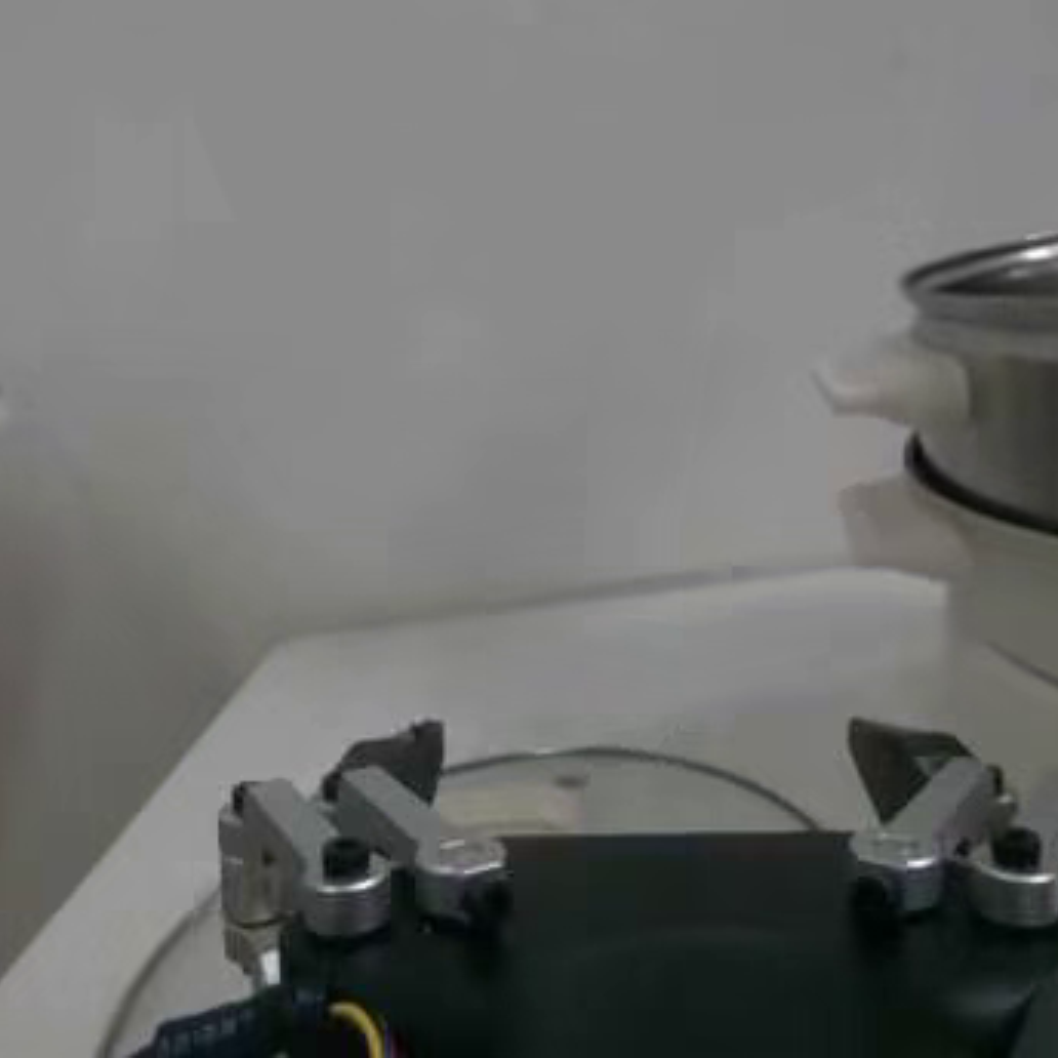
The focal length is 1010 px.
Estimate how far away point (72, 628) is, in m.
0.770
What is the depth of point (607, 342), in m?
0.681
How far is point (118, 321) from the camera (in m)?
0.700
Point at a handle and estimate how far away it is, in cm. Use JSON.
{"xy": [890, 379], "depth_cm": 35.2}
